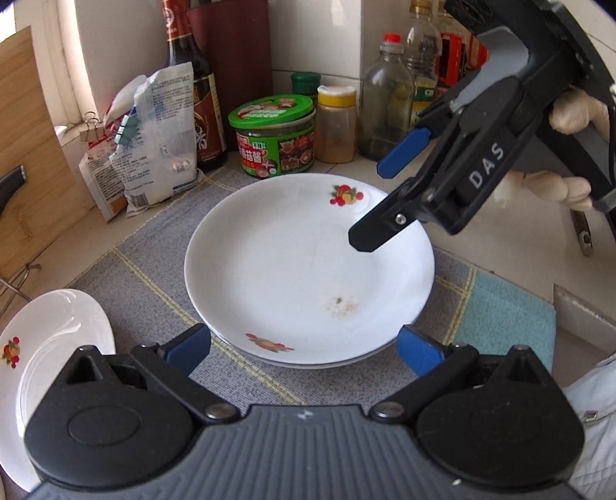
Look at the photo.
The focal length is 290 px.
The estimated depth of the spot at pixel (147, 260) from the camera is 251 mm.
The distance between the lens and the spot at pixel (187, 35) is 238 mm.
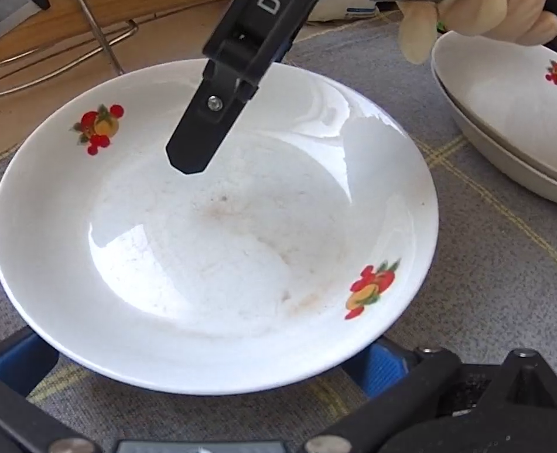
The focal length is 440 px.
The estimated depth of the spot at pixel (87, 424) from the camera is 140 mm.
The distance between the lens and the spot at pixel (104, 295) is 151 mm.
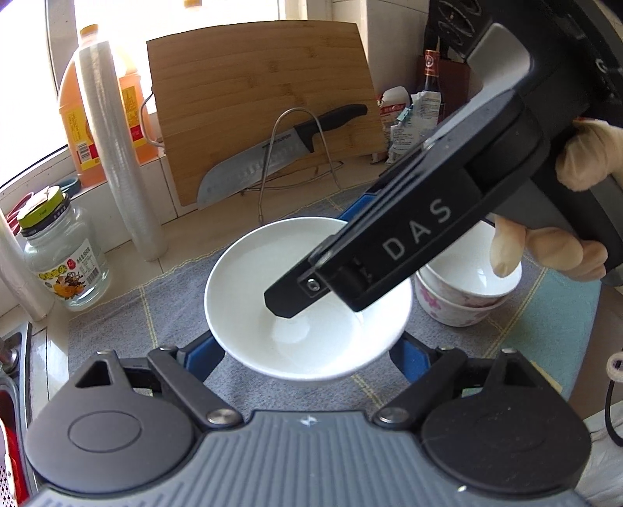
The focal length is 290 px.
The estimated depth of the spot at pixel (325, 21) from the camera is 361 mm.
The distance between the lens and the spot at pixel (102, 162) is 264 mm.
